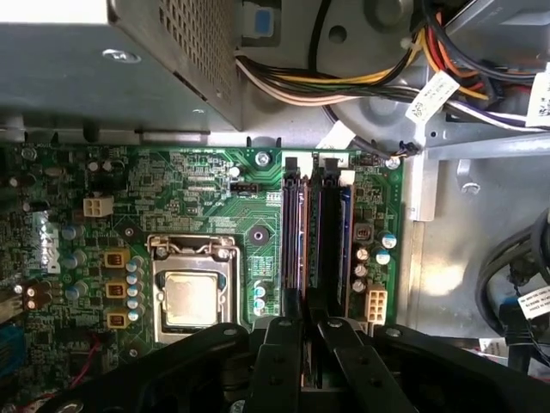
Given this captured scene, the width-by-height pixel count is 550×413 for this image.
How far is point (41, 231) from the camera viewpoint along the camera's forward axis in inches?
7.78

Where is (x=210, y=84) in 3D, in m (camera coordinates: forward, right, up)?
(0.112, -0.021, 0.041)

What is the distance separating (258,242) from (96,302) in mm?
104

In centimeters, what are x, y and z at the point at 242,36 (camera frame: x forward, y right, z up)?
(18.9, -1.8, 9.7)

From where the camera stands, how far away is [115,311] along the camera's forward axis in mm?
196

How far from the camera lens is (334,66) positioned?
0.191 metres

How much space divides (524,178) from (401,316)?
11.3cm

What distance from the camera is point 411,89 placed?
180mm

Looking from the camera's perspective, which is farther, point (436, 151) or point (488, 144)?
point (436, 151)

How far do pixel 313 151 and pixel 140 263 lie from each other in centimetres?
11.9

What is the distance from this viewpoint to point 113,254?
0.626ft

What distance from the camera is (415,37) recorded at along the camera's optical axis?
0.523 ft

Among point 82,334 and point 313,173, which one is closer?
point 313,173

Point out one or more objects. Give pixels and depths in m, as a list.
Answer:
- metal power supply box (86, 69): 0.070 m
- processor socket (191, 296): 0.196 m

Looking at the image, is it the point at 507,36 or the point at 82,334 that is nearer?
the point at 507,36

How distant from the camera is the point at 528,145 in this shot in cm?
11.0

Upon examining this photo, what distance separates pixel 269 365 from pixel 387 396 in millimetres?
30

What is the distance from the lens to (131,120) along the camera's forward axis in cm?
15.2
